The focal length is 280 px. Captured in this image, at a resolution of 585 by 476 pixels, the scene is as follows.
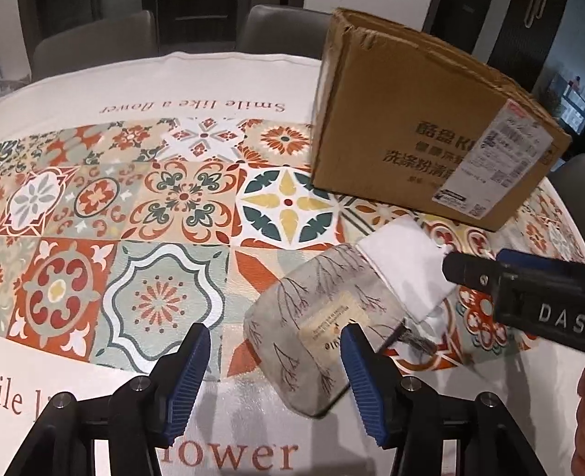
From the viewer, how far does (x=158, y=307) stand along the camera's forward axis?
16.8 centimetres

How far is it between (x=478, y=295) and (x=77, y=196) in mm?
386

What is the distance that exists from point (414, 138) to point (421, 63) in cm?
6.3

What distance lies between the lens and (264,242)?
0.212m

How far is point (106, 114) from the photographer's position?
1.002 feet

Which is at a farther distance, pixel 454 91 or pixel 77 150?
pixel 77 150

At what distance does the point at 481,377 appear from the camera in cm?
16.8

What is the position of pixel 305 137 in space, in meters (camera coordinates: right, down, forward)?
(0.016, -0.114, 0.309)

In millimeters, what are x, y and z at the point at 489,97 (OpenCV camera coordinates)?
(145, -105, 151)

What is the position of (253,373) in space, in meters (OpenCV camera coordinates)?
(-0.023, 0.080, 0.154)

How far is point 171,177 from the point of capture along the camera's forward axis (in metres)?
0.241

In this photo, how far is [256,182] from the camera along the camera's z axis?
0.820 feet

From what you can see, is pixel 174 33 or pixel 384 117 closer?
pixel 384 117

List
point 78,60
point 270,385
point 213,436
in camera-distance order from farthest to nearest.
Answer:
point 78,60, point 270,385, point 213,436

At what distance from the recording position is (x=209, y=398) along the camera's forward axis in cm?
14.0

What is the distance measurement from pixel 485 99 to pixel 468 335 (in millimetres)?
183

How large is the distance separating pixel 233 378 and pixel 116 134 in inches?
11.78

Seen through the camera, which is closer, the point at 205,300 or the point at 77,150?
the point at 205,300

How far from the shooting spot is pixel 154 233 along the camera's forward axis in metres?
0.201

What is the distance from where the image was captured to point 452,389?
0.527 feet

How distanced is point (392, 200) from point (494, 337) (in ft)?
0.520

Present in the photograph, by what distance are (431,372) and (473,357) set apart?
4.6cm

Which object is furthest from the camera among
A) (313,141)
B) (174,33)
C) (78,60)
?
(174,33)
